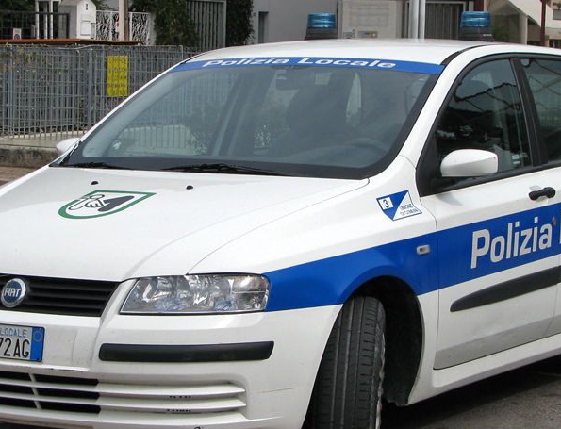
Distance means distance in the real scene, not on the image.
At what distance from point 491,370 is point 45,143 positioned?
11.9 m

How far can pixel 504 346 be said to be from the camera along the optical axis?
17.9 ft

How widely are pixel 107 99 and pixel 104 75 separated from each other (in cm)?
33

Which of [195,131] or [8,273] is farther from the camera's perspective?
[195,131]

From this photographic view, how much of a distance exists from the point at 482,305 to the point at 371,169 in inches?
31.6

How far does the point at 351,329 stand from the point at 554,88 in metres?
2.35

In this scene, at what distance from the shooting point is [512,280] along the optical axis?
540cm

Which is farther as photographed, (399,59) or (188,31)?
(188,31)

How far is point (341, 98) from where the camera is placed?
5403mm

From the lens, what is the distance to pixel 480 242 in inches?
204

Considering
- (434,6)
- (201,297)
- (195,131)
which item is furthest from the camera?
(434,6)

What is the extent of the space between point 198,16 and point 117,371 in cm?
2537

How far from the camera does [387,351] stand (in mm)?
4921

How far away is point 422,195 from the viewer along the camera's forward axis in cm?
498

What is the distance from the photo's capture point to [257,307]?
4.16 meters

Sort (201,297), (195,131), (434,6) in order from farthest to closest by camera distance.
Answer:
(434,6) > (195,131) > (201,297)

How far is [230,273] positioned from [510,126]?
2.12 m

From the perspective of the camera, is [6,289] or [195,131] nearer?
[6,289]

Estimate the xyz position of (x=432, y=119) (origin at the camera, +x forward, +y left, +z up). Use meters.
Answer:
(5.19, -0.65, 0.41)

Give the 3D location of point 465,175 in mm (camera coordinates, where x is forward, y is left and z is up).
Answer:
(4966, -759, 159)

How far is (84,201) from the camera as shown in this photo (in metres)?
4.77

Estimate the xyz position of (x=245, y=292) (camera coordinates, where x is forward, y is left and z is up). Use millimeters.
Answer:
(4155, 120, -269)

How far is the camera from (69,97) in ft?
54.1
